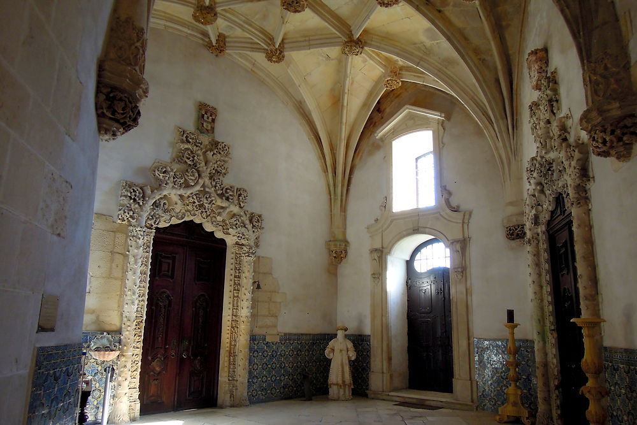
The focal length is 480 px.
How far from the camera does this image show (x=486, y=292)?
334 inches

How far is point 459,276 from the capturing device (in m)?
8.83

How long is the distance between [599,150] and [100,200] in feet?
19.9

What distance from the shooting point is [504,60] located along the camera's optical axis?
25.4ft

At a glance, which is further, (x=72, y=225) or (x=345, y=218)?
(x=345, y=218)

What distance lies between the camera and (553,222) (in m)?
6.00

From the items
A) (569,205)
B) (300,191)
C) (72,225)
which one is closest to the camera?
(72,225)

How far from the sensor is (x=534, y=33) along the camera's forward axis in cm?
649

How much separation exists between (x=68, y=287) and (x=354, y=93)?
8.08 meters

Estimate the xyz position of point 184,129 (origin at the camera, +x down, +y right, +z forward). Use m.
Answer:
(-1.38, -2.22, 8.02)

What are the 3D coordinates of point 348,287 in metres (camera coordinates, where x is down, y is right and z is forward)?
(1.60, 0.65, 10.43)

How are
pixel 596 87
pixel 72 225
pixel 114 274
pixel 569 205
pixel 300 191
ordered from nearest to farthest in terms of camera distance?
pixel 72 225 < pixel 596 87 < pixel 569 205 < pixel 114 274 < pixel 300 191

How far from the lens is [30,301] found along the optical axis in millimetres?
2582

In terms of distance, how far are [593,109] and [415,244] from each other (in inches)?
264

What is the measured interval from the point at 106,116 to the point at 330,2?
223 inches

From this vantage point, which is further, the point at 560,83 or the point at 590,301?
the point at 560,83

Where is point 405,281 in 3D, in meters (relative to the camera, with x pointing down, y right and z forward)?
(1.48, 1.86, 10.34)

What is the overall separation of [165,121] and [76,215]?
489cm

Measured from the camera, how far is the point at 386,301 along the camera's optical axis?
32.0 ft

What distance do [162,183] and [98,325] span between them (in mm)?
2249

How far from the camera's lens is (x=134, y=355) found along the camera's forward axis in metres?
6.80

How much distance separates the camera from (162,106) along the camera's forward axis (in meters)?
7.81
